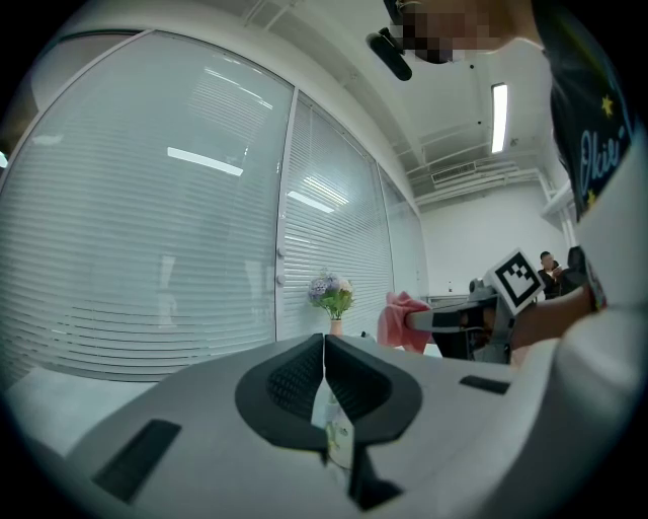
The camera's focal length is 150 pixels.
Input: Please determine how far apart the vase at <336, 327> and the spot at <443, 201> are.
Output: about 374.2cm
Input: Compute the depth of the vase at <336, 327> in camera coordinates.
Output: about 53.6cm
Input: Give me the depth of the spot at <443, 201>.
Output: about 273.4cm
